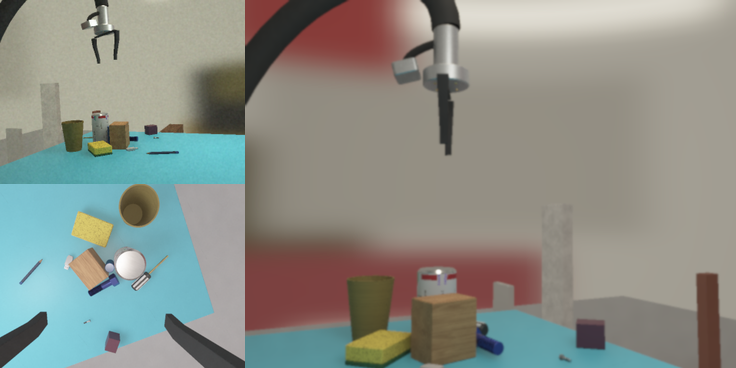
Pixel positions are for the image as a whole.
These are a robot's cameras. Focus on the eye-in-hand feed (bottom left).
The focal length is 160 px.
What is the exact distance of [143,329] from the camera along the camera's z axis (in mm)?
494

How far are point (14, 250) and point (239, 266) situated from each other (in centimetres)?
163.5

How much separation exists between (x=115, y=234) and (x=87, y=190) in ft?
0.426

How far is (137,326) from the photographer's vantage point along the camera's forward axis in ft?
1.610

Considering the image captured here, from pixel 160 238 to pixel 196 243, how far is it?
3.475 ft

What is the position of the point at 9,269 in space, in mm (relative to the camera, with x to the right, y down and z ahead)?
(-331, -19, 425)

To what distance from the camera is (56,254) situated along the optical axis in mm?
425

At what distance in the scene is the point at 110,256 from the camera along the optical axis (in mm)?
436

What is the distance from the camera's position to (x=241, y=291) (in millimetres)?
1474

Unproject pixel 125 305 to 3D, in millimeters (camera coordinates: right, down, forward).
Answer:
(7, 90, 472)

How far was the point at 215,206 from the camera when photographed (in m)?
1.300

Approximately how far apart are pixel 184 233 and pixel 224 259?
1.184 meters

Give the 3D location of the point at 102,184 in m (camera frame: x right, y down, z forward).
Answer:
(-0.052, -0.229, 0.396)

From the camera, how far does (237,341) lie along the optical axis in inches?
62.65

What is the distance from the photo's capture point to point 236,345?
1.600 metres

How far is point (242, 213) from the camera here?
132.7cm
